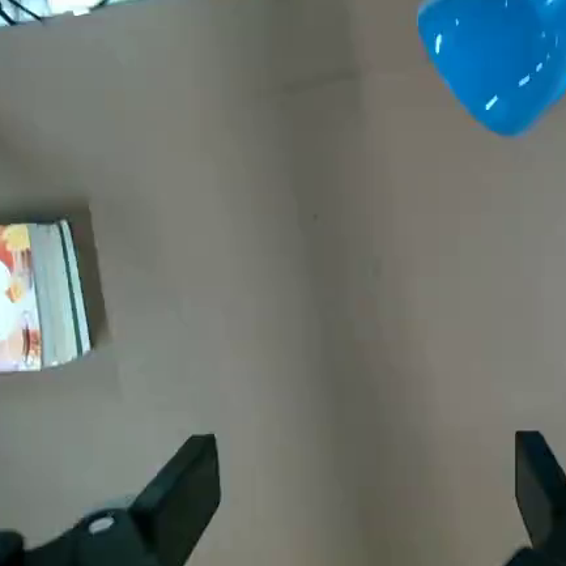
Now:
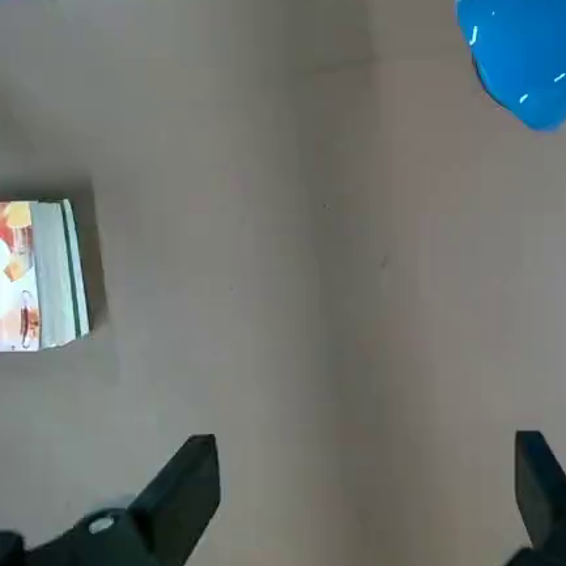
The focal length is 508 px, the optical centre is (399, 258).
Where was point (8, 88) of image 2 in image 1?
[5, 115]
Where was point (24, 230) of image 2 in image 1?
[23, 253]
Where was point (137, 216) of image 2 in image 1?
[133, 234]
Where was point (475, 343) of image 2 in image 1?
[469, 346]
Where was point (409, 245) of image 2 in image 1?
[400, 251]
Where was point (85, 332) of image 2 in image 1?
[87, 350]
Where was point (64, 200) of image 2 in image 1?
[62, 221]
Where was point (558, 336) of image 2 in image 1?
[552, 337]
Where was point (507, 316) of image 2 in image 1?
[500, 319]
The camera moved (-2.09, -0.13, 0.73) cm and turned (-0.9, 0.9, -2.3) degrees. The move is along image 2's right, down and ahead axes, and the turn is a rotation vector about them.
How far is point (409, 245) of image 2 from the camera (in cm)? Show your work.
In image 1: (400, 251)
Lens distortion: small
Without the rotation = (400, 251) rotated by (0.9, -0.9, 2.3) degrees = (392, 243)
Parallax in x = 392 - 409 = -17 px
Pixels from centre = 392 - 399 = -7 px
Depth = (focal length * move right - pixels from centre * move ahead) / parallax = (508 * (-2.09) - (-7) * 0.73) / (-17) = (-1061.72 - (-5.11)) / (-17) = -1056.61 / (-17) = 62.2 cm
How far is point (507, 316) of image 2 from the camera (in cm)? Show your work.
In image 1: (500, 319)
Lens distortion: small
Without the rotation = (500, 319) rotated by (0.9, -0.9, 2.3) degrees = (489, 315)
Parallax in x = 489 - 507 = -18 px
Pixels from centre = 489 - 399 = 90 px
Depth = (focal length * move right - pixels from centre * move ahead) / parallax = (508 * (-2.09) - 90 * 0.73) / (-18) = (-1061.72 - 65.7) / (-18) = -1127.42 / (-18) = 62.6 cm
